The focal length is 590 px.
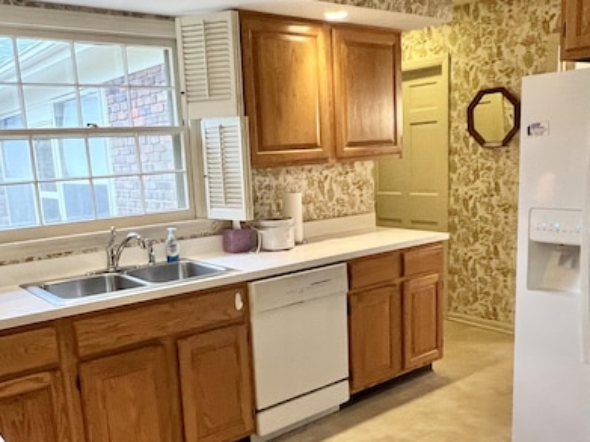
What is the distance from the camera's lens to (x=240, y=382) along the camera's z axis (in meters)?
2.73

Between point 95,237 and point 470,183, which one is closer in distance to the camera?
point 95,237

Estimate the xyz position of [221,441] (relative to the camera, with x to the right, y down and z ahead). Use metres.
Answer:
(-0.34, 1.02, 2.67)

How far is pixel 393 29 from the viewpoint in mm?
3689

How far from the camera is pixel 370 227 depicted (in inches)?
157

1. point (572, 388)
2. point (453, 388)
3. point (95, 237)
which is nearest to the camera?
point (572, 388)

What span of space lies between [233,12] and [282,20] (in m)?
0.32

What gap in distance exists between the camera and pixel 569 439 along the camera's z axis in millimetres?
2242

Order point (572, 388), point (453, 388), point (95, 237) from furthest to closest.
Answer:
1. point (453, 388)
2. point (95, 237)
3. point (572, 388)

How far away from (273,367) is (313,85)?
5.07 ft

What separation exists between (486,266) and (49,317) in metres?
3.32

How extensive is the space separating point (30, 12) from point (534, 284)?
246 centimetres

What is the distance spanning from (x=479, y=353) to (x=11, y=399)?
119 inches

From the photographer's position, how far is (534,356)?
2.33 metres

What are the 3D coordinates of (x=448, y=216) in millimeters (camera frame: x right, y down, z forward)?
(1224, -32, 4668)

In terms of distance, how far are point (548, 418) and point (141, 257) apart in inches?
79.5

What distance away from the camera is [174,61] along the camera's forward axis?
10.5ft

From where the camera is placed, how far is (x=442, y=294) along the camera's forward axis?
12.0 ft

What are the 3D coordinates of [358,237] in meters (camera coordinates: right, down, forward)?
(0.39, 0.11, 3.60)

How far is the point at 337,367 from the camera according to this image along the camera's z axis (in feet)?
10.2

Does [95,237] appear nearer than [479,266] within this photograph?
Yes

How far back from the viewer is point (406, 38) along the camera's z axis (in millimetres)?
4880

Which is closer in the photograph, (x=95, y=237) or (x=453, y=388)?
(x=95, y=237)
